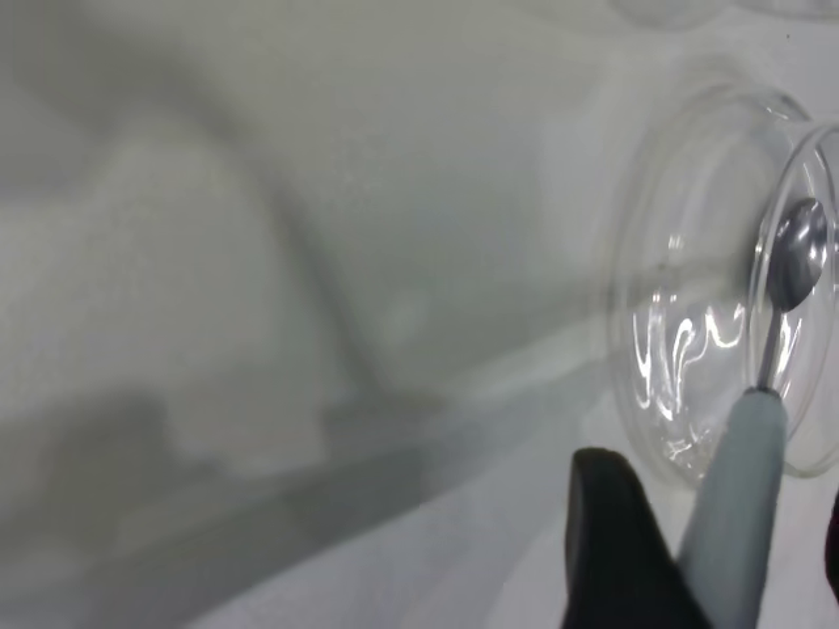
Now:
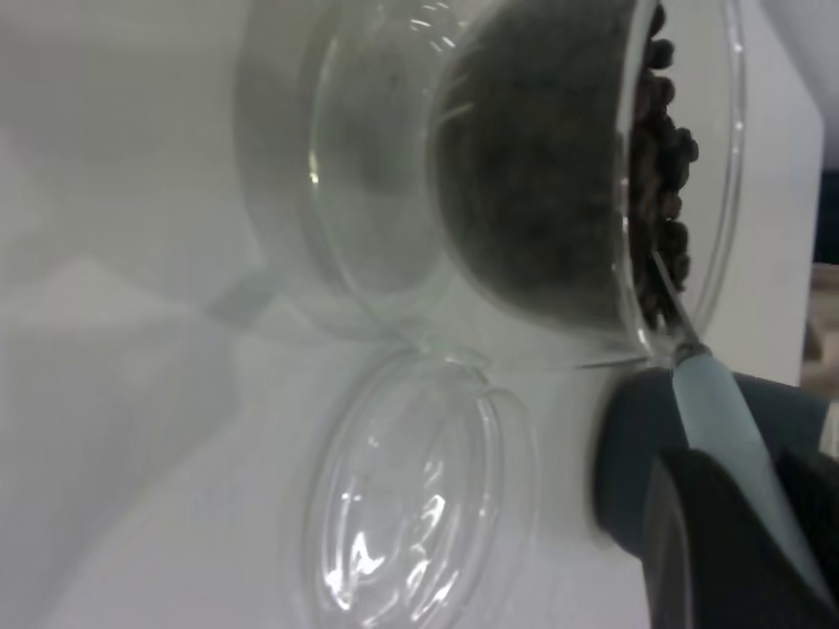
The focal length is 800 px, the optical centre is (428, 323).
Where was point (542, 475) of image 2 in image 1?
out of view
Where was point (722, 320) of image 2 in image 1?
out of view
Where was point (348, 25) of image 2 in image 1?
out of view
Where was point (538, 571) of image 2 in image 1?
out of view
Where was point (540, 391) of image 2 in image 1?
out of view
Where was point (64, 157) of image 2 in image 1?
out of view
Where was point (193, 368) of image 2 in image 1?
[471, 78]
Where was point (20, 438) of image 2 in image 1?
[298, 168]
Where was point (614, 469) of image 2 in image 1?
out of view
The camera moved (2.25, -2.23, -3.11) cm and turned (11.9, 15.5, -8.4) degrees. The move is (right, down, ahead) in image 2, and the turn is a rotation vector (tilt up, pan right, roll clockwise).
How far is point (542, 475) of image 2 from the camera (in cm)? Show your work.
Same point in image 1: out of view, so can't triangulate
Depth: about 31.1 cm
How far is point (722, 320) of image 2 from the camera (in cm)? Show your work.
Same point in image 1: out of view, so can't triangulate
Depth: about 55.1 cm
